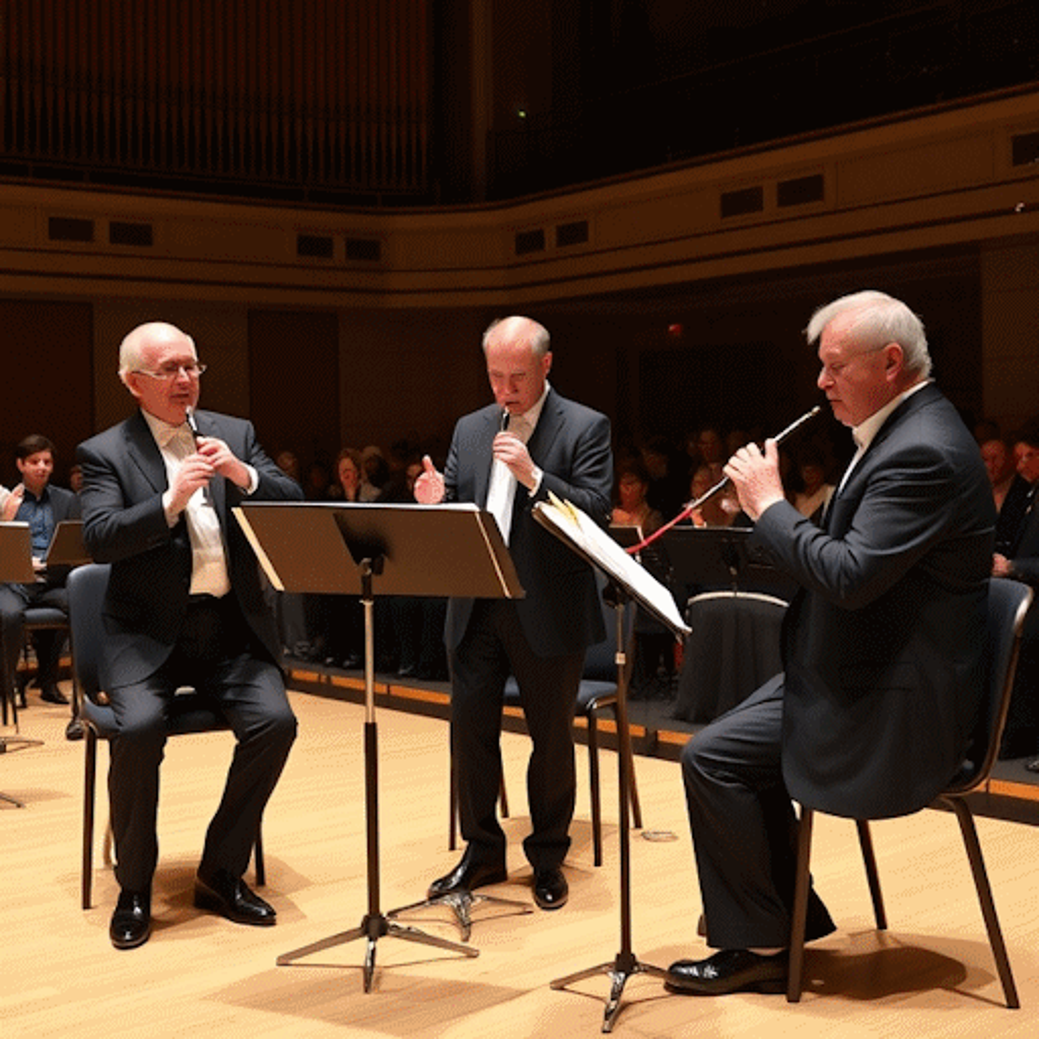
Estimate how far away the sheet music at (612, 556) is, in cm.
273.6
